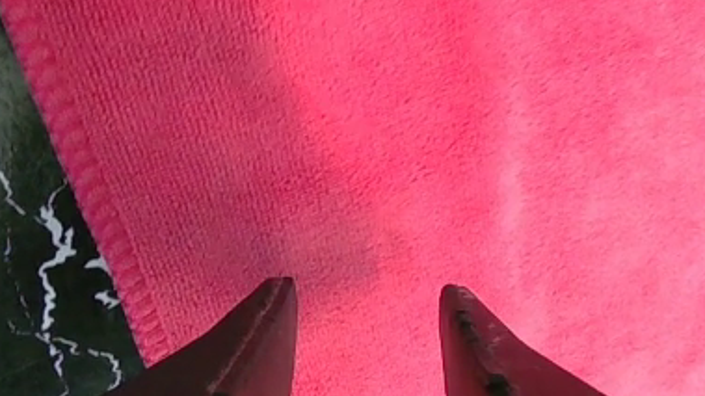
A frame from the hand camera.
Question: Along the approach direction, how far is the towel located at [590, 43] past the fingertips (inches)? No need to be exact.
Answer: Still 2 in.

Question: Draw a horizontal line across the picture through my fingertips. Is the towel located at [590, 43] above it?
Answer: Yes.

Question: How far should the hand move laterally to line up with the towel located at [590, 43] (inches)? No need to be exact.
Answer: Approximately 2 in to the right.

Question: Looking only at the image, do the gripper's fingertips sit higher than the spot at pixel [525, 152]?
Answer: No.

